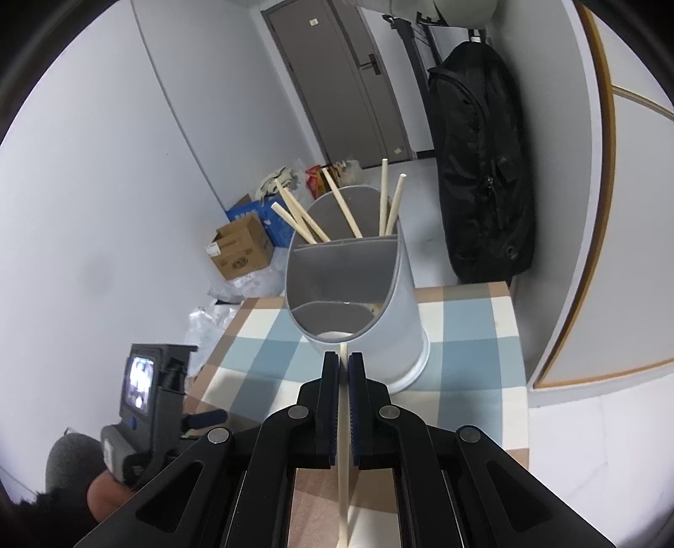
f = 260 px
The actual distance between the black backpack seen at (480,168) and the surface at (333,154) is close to 239.6 centimetres.
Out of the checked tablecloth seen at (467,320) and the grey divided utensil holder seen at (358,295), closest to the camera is the grey divided utensil holder.
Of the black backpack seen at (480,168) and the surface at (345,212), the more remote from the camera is the black backpack seen at (480,168).
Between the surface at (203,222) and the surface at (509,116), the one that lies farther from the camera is the surface at (203,222).
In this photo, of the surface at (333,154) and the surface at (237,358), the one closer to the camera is the surface at (237,358).
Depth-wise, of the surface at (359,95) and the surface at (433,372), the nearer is the surface at (433,372).
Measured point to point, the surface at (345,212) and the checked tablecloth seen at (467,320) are 19.0 centimetres apart.
